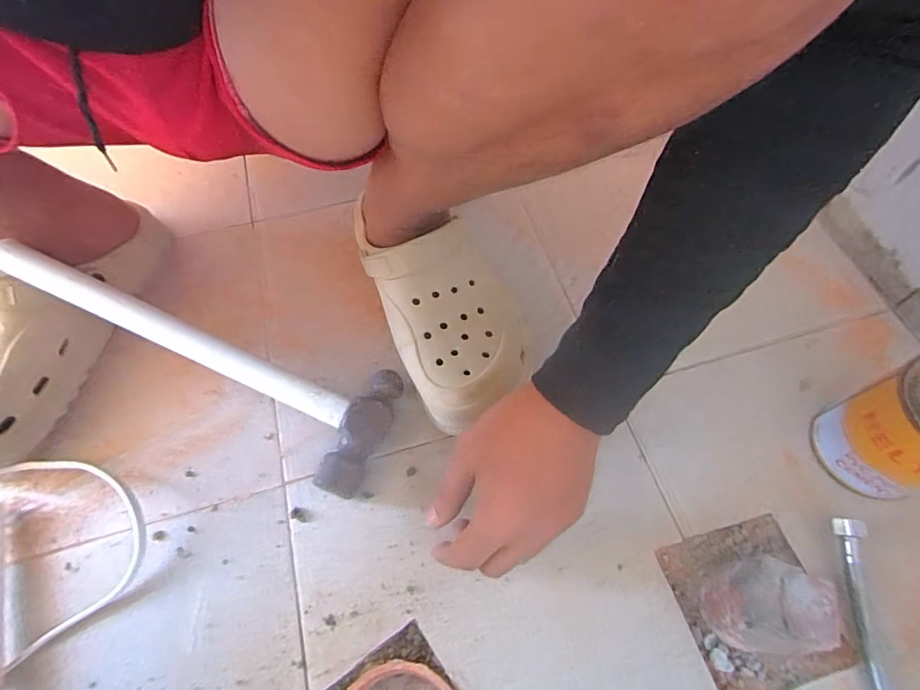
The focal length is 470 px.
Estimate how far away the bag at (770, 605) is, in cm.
30.1
